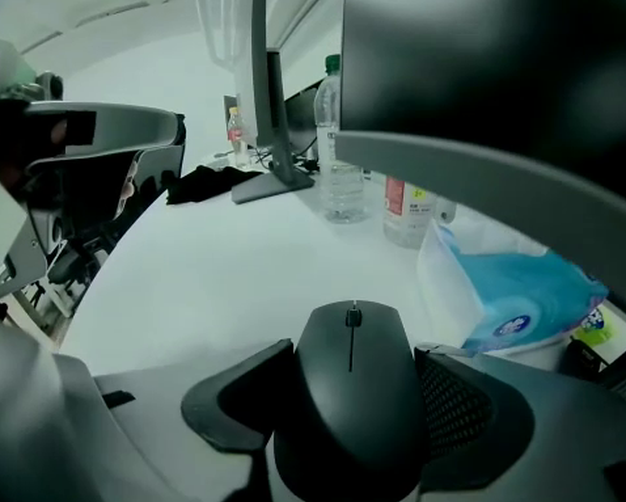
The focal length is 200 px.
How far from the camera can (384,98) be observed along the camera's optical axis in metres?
0.060

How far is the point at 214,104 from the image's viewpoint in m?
1.696

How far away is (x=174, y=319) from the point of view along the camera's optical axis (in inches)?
6.91

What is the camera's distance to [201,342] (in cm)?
15.1

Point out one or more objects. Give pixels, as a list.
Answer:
- dark grey rounded mouse (351, 427)

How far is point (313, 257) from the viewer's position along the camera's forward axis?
22.6 cm

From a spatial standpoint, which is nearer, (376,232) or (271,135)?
(271,135)

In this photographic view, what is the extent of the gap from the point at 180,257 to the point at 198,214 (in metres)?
0.167

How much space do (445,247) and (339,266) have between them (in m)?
0.115

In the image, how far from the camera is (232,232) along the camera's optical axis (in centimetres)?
30.6

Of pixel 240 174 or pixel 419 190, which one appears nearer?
pixel 419 190

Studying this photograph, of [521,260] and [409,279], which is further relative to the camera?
[409,279]

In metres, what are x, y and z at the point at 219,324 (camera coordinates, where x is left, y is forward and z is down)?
(0.083, 0.166, 0.063)

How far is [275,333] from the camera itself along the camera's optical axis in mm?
151

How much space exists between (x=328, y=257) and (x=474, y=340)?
0.164 metres

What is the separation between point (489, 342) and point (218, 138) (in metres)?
2.269

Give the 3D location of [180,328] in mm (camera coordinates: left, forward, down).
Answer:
(124, 166, 70)

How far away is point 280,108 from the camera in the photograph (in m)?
0.230
